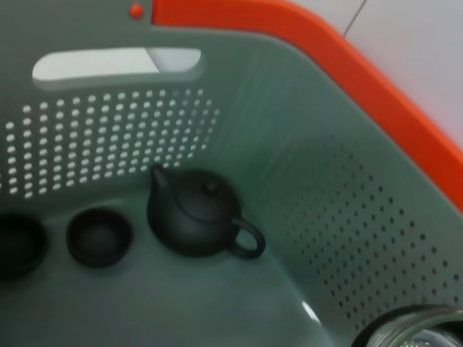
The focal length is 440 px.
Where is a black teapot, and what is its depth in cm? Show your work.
Location: (193, 211)
Edge pixels: (203, 255), (212, 174)
Apparent span = √((212 − 203)² + (255 − 174)²) = 81 px
Real span ≈ 6.9 cm
Distance from the camera = focal length × real span ÷ apparent span = 440 × 6.9 ÷ 81 = 37.5 cm
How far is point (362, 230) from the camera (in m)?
0.313
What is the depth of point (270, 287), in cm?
37.9
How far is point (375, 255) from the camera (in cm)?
30.9
